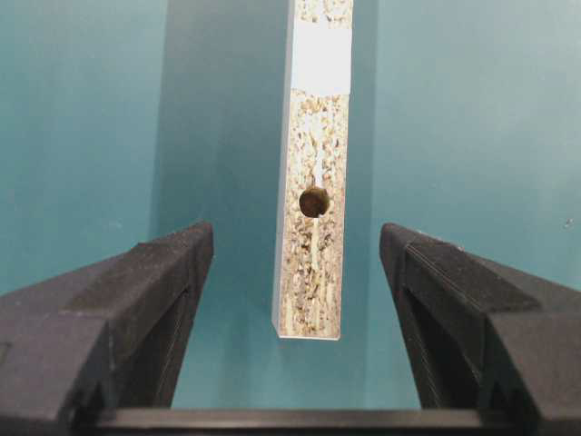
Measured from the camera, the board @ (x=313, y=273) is 14.0 centimeters away.
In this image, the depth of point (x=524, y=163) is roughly 19.7 centimeters.
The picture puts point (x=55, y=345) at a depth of 7.3 centimeters.
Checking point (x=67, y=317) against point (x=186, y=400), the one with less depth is point (x=67, y=317).
